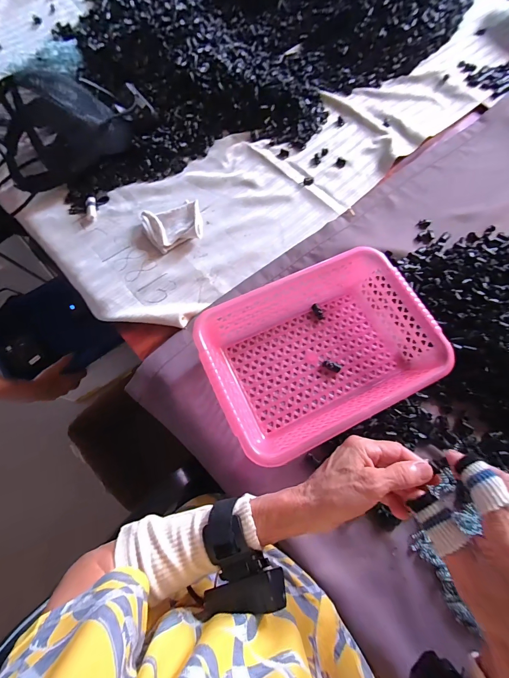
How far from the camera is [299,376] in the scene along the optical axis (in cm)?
47.4

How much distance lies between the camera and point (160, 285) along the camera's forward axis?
524mm

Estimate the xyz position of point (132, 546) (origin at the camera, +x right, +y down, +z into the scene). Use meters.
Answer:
(-0.111, 0.189, 0.282)

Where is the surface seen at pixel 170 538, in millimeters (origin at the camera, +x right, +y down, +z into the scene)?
(-77, 181, 283)

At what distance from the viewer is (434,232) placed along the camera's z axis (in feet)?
1.895

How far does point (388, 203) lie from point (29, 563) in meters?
2.509

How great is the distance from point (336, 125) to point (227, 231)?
0.370 m

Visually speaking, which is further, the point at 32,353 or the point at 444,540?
the point at 32,353

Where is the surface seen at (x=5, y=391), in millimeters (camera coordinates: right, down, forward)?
(-492, 105, 615)

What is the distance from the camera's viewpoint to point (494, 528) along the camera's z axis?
0.230 meters

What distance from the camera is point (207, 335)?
435 millimetres

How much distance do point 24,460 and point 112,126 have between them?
1.939 m

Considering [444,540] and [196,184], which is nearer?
[444,540]

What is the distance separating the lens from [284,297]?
473 mm

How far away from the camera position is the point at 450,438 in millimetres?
443

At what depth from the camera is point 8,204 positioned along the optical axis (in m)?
0.593

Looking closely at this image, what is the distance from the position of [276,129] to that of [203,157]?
164 millimetres

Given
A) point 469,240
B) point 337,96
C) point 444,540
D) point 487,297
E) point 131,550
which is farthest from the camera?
point 337,96

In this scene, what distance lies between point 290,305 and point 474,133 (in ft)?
1.975

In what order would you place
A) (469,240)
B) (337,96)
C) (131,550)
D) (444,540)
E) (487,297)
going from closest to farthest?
(444,540) < (131,550) < (487,297) < (469,240) < (337,96)

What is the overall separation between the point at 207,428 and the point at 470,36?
1.135 m

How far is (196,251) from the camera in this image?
0.548 metres

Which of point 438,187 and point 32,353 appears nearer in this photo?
point 438,187
